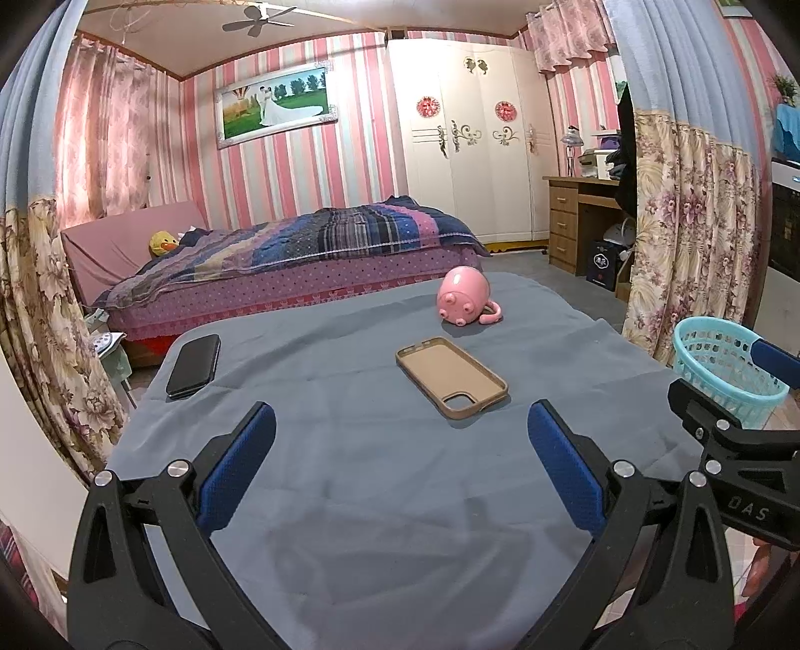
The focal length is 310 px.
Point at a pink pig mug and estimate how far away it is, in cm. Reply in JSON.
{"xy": [464, 296], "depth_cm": 43.9}
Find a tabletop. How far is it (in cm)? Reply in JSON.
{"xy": [350, 480], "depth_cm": 23.3}
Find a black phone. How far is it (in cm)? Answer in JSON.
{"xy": [194, 365], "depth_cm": 39.7}
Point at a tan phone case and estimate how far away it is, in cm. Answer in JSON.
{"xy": [451, 376], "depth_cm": 34.7}
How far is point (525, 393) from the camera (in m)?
0.30
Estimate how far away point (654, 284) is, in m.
0.73
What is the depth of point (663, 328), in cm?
80.6
